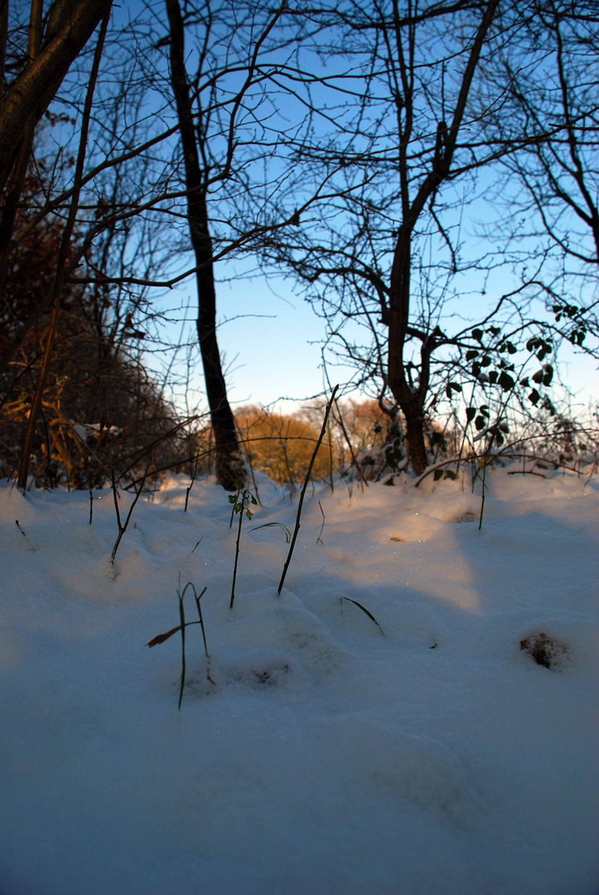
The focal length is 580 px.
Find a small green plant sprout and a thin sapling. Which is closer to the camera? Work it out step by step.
Small green plant sprout: pixel (181, 628), depth ≈ 51.5 cm
Thin sapling: pixel (240, 512), depth ≈ 73.3 cm
Depths: 51.5 < 73.3
Closer: small green plant sprout
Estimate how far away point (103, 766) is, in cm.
43.3
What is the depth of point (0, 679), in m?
0.504
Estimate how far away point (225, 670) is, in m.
0.545
